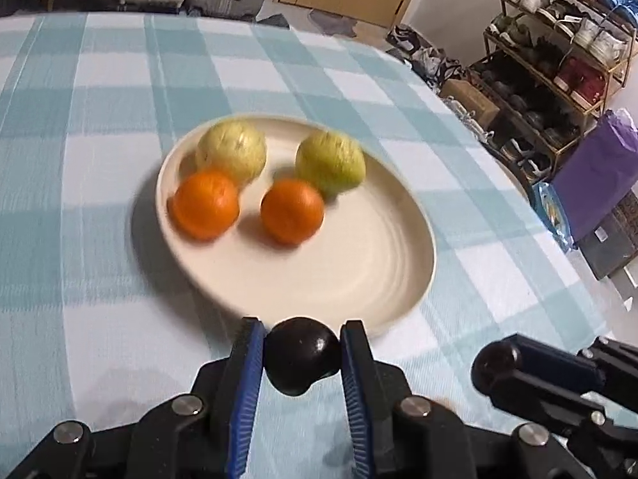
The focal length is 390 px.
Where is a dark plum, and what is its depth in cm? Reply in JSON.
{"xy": [301, 364], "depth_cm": 11.5}
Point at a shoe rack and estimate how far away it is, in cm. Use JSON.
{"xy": [569, 39], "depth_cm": 129.2}
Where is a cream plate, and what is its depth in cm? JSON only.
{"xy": [415, 276], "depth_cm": 29.4}
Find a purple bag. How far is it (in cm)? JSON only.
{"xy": [607, 167], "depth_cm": 126.0}
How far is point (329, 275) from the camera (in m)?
0.282
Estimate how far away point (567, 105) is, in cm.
152.6
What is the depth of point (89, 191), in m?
0.261
